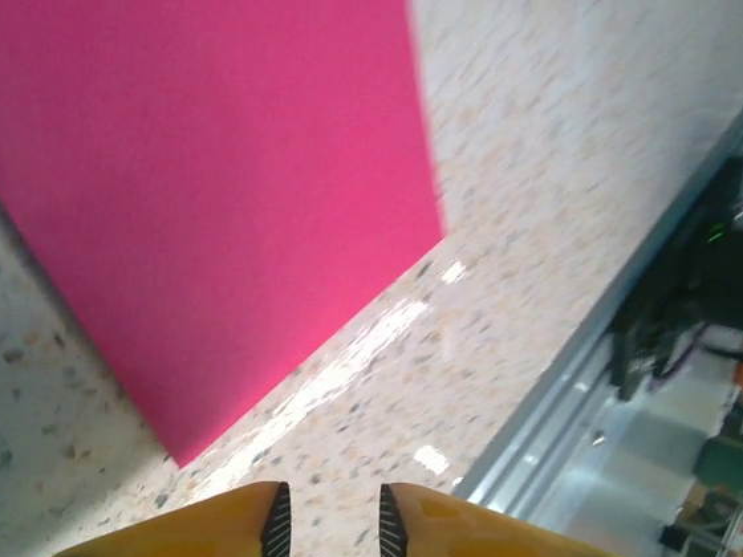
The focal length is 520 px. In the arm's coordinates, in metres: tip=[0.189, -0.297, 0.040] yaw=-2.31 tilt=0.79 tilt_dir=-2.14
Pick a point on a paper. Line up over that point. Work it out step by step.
Paper: at (208, 186)
Spot straight below the gripper: (235, 437)
Error right in the image ~ -0.002 m
Error up in the image ~ 0.055 m
Image right, in the arm's axes = (cos(yaw), sin(yaw)) = (cos(-2.31), sin(-2.31)) = (-0.674, -0.739)
Image up, in the arm's axes = (-sin(yaw), cos(yaw)) = (0.739, -0.674)
Move = error right * image right + error up * image up = -0.002 * (-0.674, -0.739) + 0.055 * (0.739, -0.674) = (0.042, -0.036) m
Goal = tip + move = (0.189, -0.297) + (0.042, -0.036) = (0.231, -0.333) m
Distance to move = sqrt(0.042**2 + (-0.036)**2) = 0.055 m
Lined up before moving (within 0.02 m)? 0.055 >= 0.02, so no
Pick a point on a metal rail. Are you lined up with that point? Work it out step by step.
Metal rail: at (580, 385)
Spot straight below the gripper: (235, 437)
Error right in the image ~ 0.208 m
Error up in the image ~ -0.062 m (measured parallel to the ground, though from here the point appears above the landing spot)
Image right, in the arm's axes = (cos(yaw), sin(yaw)) = (cos(-2.31), sin(-2.31)) = (-0.674, -0.739)
Image up, in the arm's axes = (-sin(yaw), cos(yaw)) = (0.739, -0.674)
Move = error right * image right + error up * image up = 0.208 * (-0.674, -0.739) + (-0.062) * (0.739, -0.674) = (-0.186, -0.112) m
Goal = tip + move = (0.189, -0.297) + (-0.186, -0.112) = (0.003, -0.409) m
Distance to move = sqrt((-0.186)**2 + (-0.112)**2) = 0.217 m
Lined up (within 0.02 m)? 0.217 >= 0.02, so no
